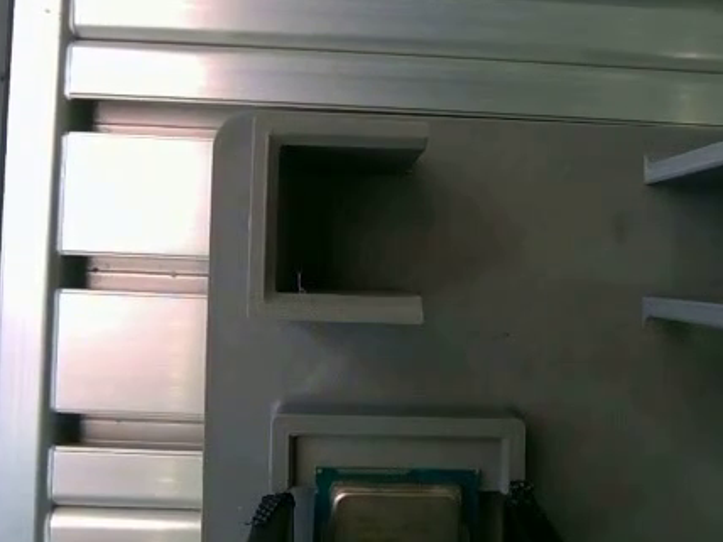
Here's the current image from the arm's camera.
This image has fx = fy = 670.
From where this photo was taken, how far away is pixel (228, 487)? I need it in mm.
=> 161 mm
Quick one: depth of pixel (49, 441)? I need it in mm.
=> 168 mm
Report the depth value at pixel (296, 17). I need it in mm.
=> 167 mm
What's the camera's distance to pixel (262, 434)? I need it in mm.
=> 162 mm
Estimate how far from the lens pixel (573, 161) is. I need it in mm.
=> 165 mm
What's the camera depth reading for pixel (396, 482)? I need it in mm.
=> 152 mm
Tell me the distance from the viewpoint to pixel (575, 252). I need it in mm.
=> 165 mm
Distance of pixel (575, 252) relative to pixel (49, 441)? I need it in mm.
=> 139 mm
